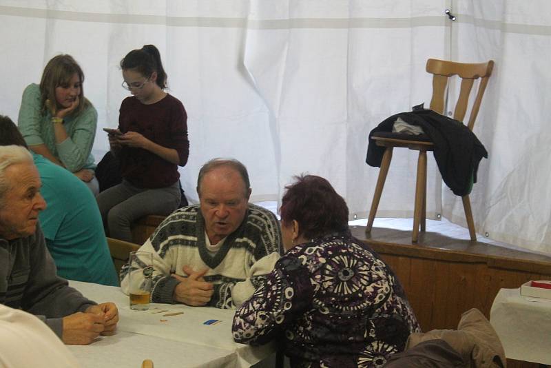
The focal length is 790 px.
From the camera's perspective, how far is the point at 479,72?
423cm

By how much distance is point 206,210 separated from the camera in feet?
8.77

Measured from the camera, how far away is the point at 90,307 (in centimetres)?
227

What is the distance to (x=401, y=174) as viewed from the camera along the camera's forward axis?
183 inches

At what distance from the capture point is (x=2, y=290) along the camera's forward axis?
2.17 meters

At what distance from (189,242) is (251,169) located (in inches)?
95.9

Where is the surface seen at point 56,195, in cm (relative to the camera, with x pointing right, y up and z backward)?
(-81, -4, -292)

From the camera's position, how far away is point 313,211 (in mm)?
2408

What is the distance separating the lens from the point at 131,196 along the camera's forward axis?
4.49 metres

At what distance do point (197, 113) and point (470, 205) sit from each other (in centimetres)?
193

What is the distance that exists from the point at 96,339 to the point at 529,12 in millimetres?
3081

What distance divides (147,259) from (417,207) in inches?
76.6

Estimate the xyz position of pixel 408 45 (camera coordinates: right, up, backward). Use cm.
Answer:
(77, 81, -461)

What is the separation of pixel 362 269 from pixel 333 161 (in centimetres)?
243

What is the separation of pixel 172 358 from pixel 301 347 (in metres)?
0.48

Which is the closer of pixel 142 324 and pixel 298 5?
pixel 142 324

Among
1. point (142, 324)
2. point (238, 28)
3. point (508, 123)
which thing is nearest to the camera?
point (142, 324)

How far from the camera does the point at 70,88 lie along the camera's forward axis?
4363 millimetres

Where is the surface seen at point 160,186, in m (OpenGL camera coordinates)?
(-0.65, -0.01, -4.49)

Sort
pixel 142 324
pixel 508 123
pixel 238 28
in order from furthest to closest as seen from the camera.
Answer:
pixel 238 28
pixel 508 123
pixel 142 324

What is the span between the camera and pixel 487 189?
4324 mm

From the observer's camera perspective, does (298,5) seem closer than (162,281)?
No

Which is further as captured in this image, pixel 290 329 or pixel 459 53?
pixel 459 53
